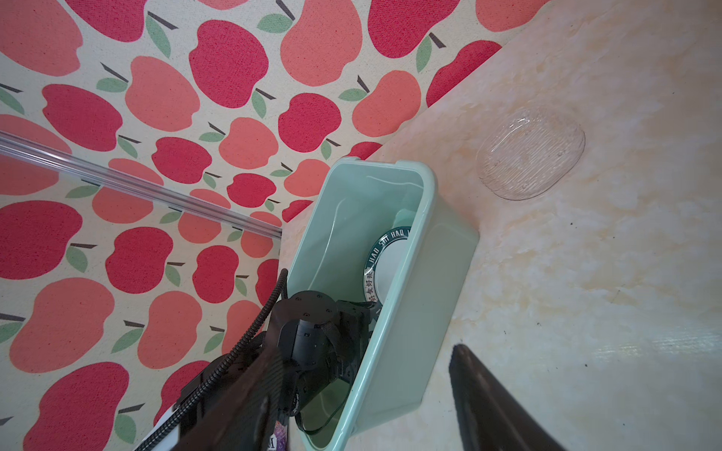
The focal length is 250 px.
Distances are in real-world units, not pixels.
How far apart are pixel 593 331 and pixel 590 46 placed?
40.1cm

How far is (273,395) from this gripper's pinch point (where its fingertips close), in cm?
3.8

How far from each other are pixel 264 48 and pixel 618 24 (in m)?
0.607

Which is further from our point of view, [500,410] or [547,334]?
[547,334]

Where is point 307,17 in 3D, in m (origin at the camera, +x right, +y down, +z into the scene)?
(-0.110, -0.353, 0.480)

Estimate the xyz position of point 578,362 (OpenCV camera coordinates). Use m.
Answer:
(0.252, 0.164, 0.297)

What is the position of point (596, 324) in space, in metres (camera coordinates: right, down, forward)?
(0.272, 0.122, 0.297)

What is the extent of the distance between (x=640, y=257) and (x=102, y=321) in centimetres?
103.4

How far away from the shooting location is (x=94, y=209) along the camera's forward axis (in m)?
0.692

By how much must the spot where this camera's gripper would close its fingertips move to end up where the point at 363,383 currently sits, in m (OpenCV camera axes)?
(-0.001, 0.123, 0.183)

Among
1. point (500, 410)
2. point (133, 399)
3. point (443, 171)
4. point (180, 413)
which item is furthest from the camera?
point (133, 399)

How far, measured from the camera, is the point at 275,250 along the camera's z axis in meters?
1.046

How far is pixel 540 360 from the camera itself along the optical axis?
1.059 feet

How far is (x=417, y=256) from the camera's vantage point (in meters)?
0.305

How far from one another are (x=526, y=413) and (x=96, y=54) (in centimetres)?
80.8

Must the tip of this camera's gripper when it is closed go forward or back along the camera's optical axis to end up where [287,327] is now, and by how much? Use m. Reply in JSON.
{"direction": "forward", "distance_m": 0.162}

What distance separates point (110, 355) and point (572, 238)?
974mm

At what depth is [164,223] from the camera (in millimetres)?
797

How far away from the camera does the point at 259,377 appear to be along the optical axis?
8.5 cm

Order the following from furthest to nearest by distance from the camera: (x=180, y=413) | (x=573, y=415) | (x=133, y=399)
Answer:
(x=133, y=399), (x=573, y=415), (x=180, y=413)

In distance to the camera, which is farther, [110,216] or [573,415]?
[110,216]

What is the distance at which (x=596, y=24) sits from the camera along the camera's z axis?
39.9cm

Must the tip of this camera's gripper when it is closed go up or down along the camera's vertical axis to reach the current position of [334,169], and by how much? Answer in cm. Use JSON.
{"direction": "up", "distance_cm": 13.1}

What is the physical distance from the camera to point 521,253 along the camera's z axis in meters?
0.377

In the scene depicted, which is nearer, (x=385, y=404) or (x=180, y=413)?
(x=180, y=413)

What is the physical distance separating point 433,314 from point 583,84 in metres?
0.401

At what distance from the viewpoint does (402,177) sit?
36.7 centimetres
